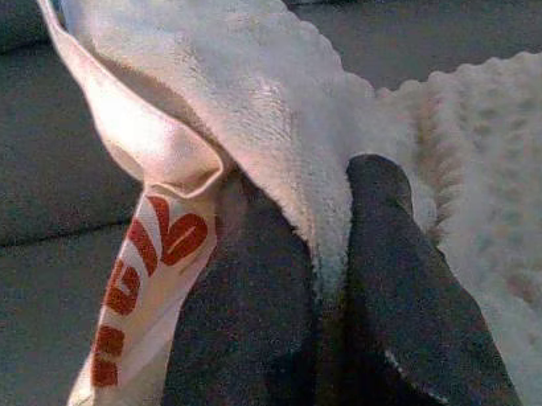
Q1. Is the spot @ x=232, y=95 set back farther from the camera than pixel x=98, y=9?
A1. Nope.

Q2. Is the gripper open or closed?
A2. The gripper is closed on some fabric.

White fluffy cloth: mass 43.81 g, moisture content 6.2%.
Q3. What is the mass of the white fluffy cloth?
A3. The white fluffy cloth has a mass of 43.81 g.

Q4. Quick sanity check: pixel x=430, y=127 more than 0.3 m out from the camera?
A4. Nope.

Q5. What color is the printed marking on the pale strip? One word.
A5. Red

Q6. Does the red-printed label @ x=144, y=266 appear closer to the camera than pixel x=391, y=336 in this picture?
A6. Nope.

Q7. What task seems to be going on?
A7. Picking up a cloth

